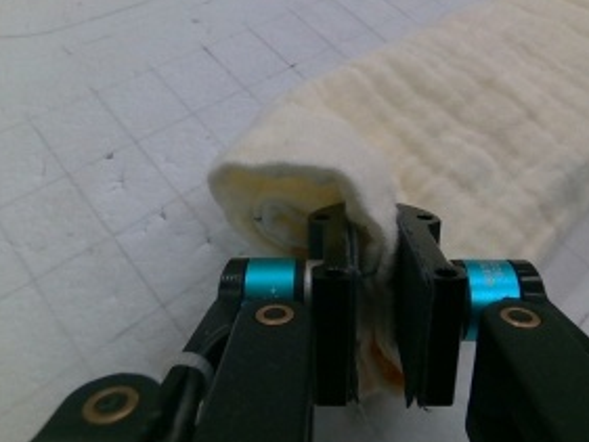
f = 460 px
Looking at point x=51, y=59 and point x=47, y=275, the one further back is point x=51, y=59.
As far as I can tell, point x=185, y=256 is 4.7 inches from the camera.
Looking through the camera, point x=336, y=204 is about 3.7 inches away.
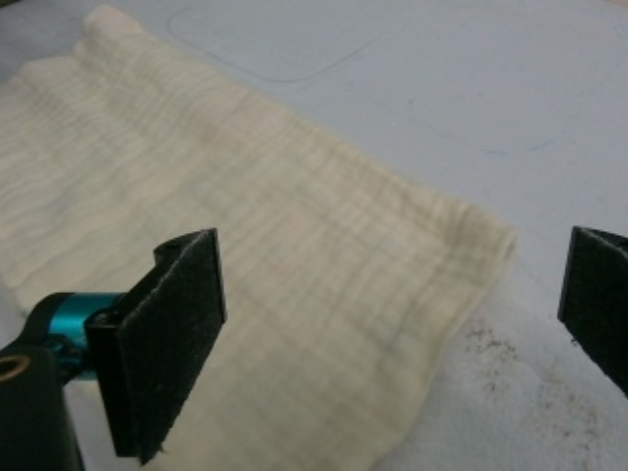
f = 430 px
Looking at point x=301, y=216 and point x=244, y=354, the one further back is point x=301, y=216.
As far as I can tell, point x=560, y=450 is 4.7 inches from the camera.
Looking through the camera, point x=103, y=313 is about 2.7 inches away.
